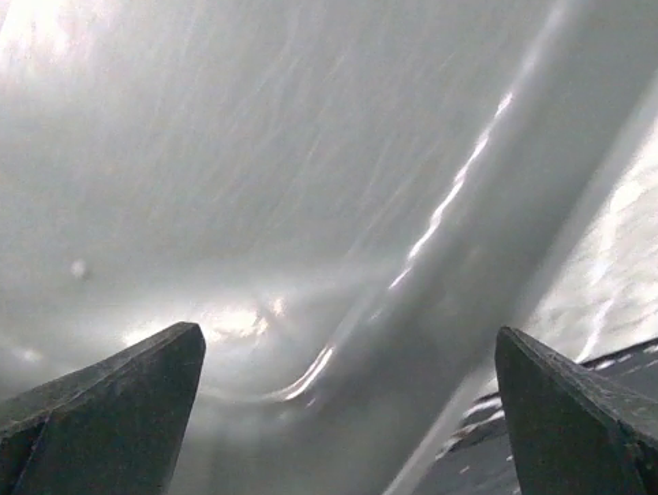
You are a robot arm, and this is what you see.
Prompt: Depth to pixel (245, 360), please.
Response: Around 0.217 meters

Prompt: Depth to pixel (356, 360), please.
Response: Around 0.224 meters

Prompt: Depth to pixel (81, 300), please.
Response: Around 0.203 meters

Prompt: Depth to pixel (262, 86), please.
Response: Around 0.194 meters

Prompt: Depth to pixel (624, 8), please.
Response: Around 0.204 meters

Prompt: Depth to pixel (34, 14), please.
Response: Around 0.181 meters

